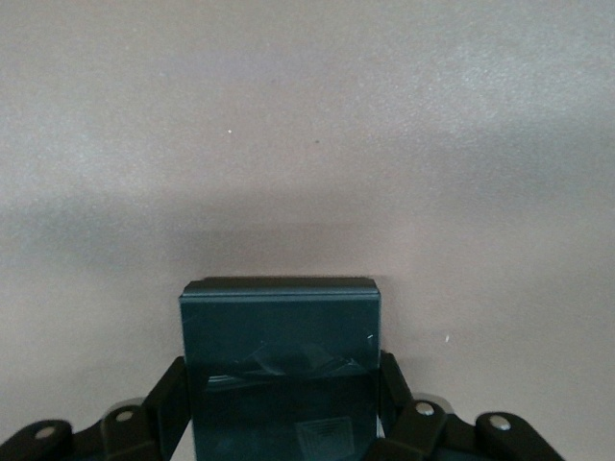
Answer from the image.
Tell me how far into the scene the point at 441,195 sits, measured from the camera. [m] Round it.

0.13 metres

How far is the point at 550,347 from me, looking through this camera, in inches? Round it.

6 inches

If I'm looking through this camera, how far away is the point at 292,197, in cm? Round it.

14 centimetres

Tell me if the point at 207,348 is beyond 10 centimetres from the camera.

yes

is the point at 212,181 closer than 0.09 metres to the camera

no

